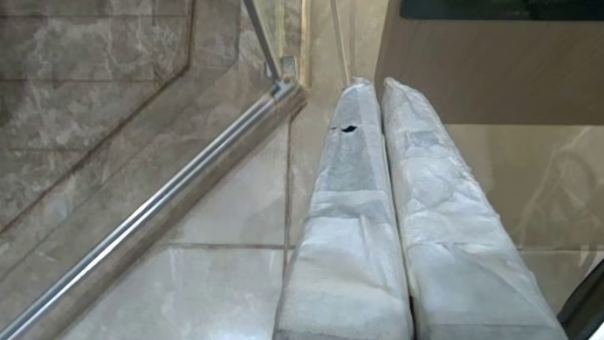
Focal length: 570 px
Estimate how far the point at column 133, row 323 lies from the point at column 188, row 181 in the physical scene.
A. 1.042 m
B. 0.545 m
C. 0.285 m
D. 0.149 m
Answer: D
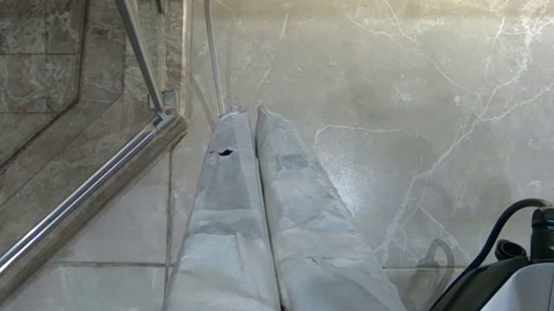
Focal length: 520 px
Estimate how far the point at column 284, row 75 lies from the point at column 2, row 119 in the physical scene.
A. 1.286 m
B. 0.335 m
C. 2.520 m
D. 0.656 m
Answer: B
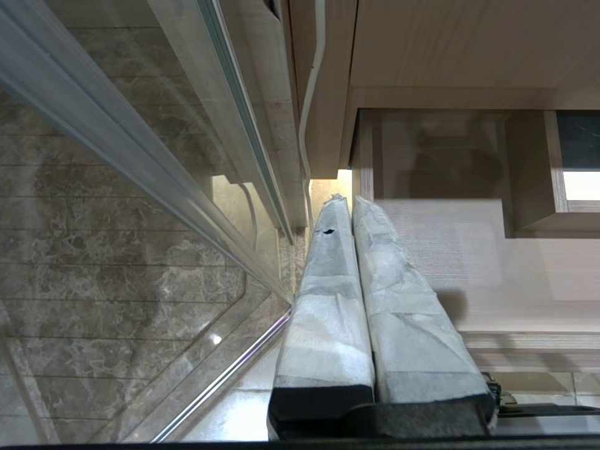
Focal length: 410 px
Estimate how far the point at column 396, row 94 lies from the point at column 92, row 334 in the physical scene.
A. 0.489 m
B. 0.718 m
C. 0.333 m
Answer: B
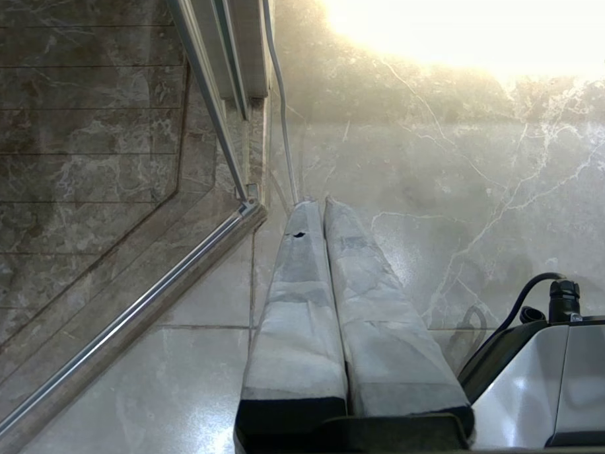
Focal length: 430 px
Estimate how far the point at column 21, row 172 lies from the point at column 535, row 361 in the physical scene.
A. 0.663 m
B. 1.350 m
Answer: A
